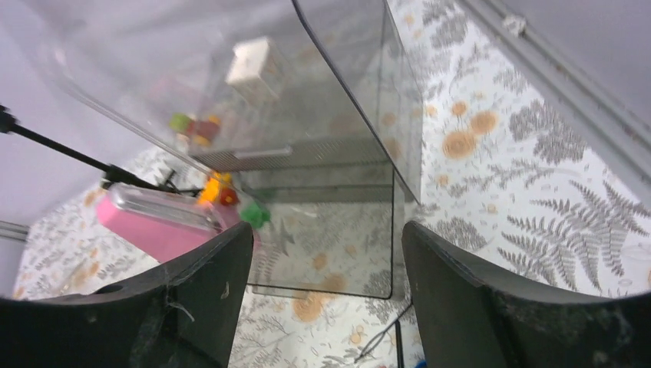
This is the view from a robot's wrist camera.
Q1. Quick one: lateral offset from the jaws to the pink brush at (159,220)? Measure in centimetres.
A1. left by 19.6

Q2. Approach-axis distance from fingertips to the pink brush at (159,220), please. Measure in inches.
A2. 5.3

